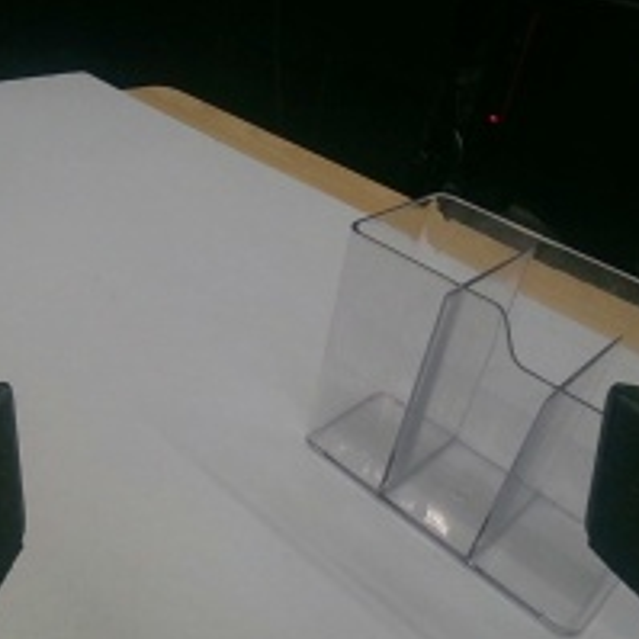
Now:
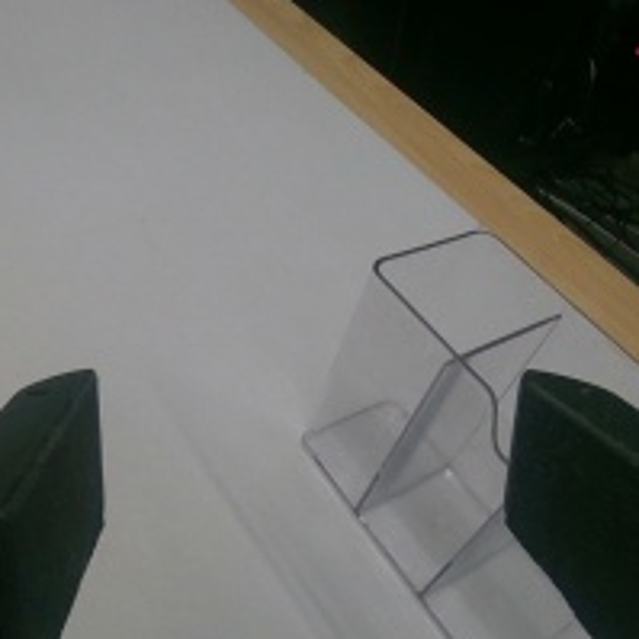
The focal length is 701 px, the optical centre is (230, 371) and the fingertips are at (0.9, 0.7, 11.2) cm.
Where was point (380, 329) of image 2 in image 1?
[370, 289]
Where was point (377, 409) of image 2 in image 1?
[372, 402]
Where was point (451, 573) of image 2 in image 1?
[489, 531]
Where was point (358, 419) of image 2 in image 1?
[356, 413]
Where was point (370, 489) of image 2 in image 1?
[388, 472]
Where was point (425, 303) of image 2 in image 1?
[413, 247]
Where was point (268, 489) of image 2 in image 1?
[286, 491]
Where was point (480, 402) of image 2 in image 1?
[490, 318]
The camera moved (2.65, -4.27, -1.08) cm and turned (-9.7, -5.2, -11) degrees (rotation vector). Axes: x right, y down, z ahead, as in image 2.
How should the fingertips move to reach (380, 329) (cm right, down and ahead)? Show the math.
Same point in image 1: (370, 289)
Lens distortion: small
Without the rotation = (370, 289) rotated by (9.7, 5.2, 11) degrees = (469, 199)
Shift in y = 199 − 329 = -130 px
Pixels from centre = 199 − 371 = -172 px
Depth = (focal length × move down − pixels from centre × move ahead) ÷ shift = (701 × (-4.27) − (-172) × (-1.08)) ÷ (-130) = (-2993.27 − 185.76) ÷ (-130) = -3179.03 ÷ (-130) = 24.5 cm
Right of the camera = (x − centre x) × depth ÷ focal length = (380 − 230) × 24.5 ÷ 701 = 5.2 cm
Down from the camera = (y − centre y) × depth ÷ focal length = (329 − 371) × 24.5 ÷ 701 = -1.5 cm
Offset = (right, down, depth) − fingertips = (5.2, -1.5, 24.5) − (0.9, 0.7, 11.2) = (4.3, -2.2, 13.3) cm
Between the fingers? no
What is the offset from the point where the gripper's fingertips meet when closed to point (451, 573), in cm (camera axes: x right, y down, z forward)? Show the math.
Same point in image 1: (489, 531)
Lens distortion: small
Without the rotation = (489, 531) rotated by (9.7, 5.2, 11) degrees = (530, 466)
Shift in y = 466 − 573 = -107 px
Pixels from centre = 466 − 371 = 95 px
Depth = (focal length × move down − pixels from centre × move ahead) ÷ shift = (701 × (-4.27) − 95 × (-1.08)) ÷ (-107) = (-2993.27 − (-102.6)) ÷ (-107) = -2890.67 ÷ (-107) = 27.0 cm
Right of the camera = (x − centre x) × depth ÷ focal length = (451 − 230) × 27.0 ÷ 701 = 8.5 cm
Down from the camera = (y − centre y) × depth ÷ focal length = (573 − 371) × 27.0 ÷ 701 = 7.8 cm
Offset = (right, down, depth) − fingertips = (8.5, 7.8, 27.0) − (0.9, 0.7, 11.2) = (7.6, 7.1, 15.8) cm
Between the fingers? no
